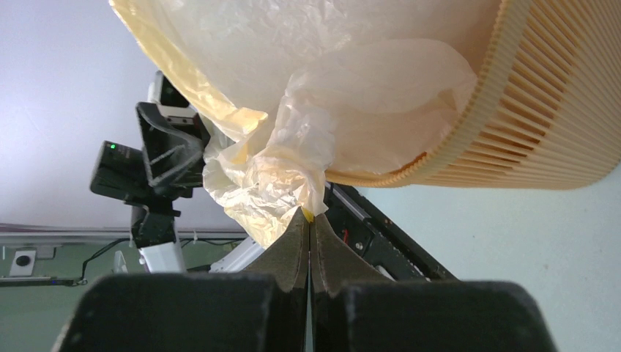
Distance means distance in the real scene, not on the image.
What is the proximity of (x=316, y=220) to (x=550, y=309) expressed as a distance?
0.379m

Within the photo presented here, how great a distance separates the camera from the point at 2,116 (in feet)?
1.947

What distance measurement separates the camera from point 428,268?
19.51 inches

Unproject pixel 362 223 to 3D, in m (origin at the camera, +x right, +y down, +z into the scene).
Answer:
(0.097, 0.092, 0.621)

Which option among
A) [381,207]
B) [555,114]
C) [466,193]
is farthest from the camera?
[381,207]

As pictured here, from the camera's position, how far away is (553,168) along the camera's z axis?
0.819ft

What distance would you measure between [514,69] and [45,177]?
0.845 meters

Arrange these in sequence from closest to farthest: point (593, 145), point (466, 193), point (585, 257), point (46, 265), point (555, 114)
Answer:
point (555, 114)
point (593, 145)
point (585, 257)
point (466, 193)
point (46, 265)

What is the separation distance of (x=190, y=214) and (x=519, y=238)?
0.751 m

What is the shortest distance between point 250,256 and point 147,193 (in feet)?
0.803

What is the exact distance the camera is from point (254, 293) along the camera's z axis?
0.032 metres

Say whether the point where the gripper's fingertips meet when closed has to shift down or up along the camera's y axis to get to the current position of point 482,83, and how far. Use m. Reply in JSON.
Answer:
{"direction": "up", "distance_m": 0.058}

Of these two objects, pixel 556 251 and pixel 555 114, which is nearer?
pixel 555 114

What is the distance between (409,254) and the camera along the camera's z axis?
52.9 centimetres

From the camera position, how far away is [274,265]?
0.264 feet

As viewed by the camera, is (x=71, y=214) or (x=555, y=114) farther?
(x=71, y=214)

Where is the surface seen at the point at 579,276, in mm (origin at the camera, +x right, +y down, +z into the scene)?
(286, 107, 336)

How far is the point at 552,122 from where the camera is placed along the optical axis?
0.198m

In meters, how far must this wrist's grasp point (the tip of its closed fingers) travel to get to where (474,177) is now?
0.131

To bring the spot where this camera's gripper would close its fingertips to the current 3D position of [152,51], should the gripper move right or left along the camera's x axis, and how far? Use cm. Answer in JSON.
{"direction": "left", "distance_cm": 10.8}

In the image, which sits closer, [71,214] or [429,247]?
[429,247]

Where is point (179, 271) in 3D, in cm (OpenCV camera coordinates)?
(-22.8, 16.3, 53.6)

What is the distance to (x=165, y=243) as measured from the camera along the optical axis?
48.4cm

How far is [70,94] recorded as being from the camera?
623 mm

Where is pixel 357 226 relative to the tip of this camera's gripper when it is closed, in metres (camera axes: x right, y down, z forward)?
(0.090, 0.084, 0.480)

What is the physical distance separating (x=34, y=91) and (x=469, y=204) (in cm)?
79.5

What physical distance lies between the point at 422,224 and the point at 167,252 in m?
0.410
